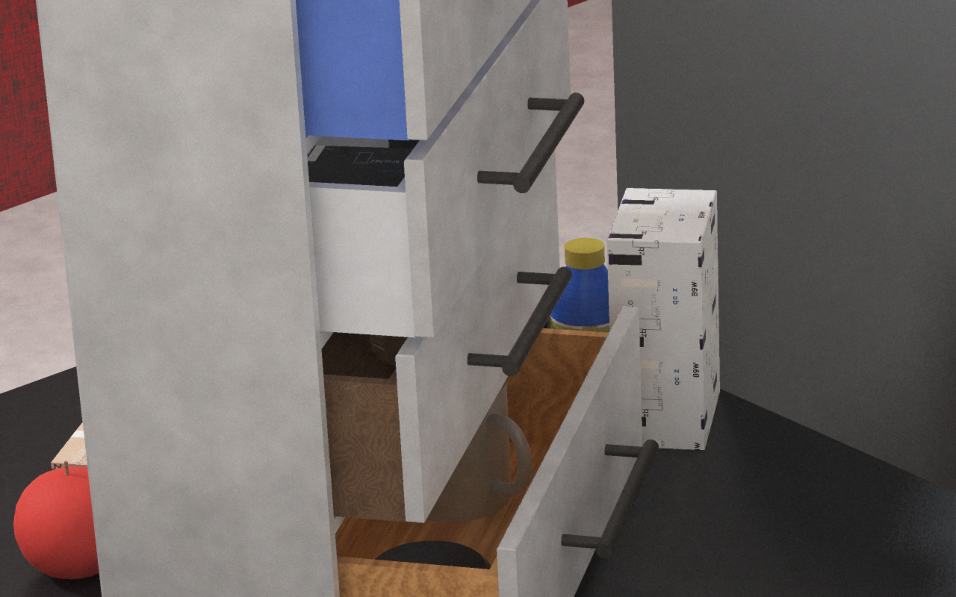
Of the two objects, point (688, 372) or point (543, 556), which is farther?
point (688, 372)

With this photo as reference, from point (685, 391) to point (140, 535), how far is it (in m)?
0.490

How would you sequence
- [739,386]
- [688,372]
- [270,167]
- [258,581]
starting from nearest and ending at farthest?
1. [270,167]
2. [258,581]
3. [688,372]
4. [739,386]

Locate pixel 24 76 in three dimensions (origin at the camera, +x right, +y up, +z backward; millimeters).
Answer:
(-737, 361, -4926)

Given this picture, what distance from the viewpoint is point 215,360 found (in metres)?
1.842

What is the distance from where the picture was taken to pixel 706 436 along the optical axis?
2253 millimetres

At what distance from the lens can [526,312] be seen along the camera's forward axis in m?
2.095

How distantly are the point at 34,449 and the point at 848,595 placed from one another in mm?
644

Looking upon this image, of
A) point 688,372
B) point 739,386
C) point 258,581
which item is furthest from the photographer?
point 739,386

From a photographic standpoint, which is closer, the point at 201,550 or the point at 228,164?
the point at 228,164

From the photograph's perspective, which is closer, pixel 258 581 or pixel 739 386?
pixel 258 581

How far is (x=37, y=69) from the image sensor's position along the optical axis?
4941mm

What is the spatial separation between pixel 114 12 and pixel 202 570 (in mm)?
369

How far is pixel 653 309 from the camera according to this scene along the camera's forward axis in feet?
7.226

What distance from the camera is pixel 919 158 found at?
2464 mm

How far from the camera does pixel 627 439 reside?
2.171 m

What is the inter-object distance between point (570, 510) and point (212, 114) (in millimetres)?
402

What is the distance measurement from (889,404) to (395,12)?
3.176 ft

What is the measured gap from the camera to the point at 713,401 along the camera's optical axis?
2.290 m

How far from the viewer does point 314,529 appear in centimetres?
187.3

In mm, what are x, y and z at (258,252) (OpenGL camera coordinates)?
(-130, 27, -1803)

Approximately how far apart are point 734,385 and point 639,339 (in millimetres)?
535

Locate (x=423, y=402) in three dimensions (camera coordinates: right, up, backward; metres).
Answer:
(-0.033, -0.064, -1.849)
